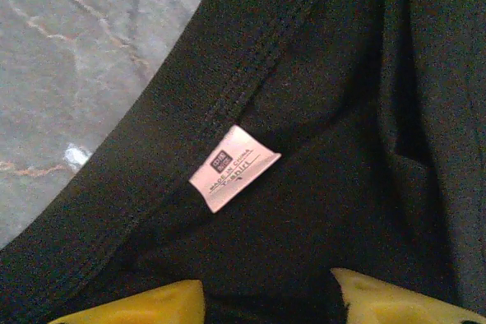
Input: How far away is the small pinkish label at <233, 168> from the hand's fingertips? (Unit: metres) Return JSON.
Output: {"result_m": 0.036}
